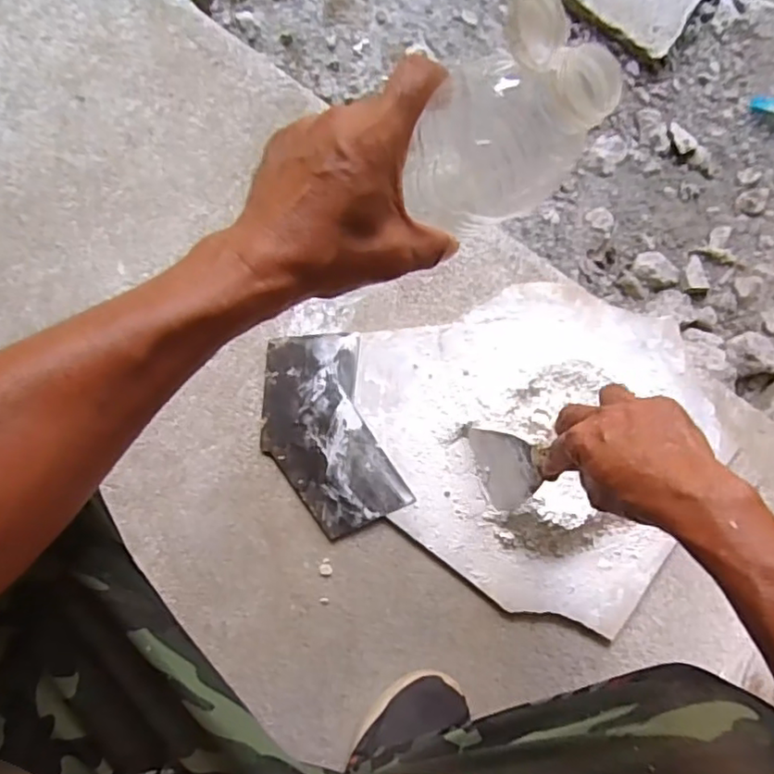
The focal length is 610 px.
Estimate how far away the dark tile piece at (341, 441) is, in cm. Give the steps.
Opposite edges: (289, 337), (358, 531)
True size: about 21.9 cm
Size in the image = sqrt((358 - 289)^2 + (531 - 337)^2) = 206 px
Depth = focal length * true size / size in the image = 610 * 21.9 / 206 = 64.8 cm
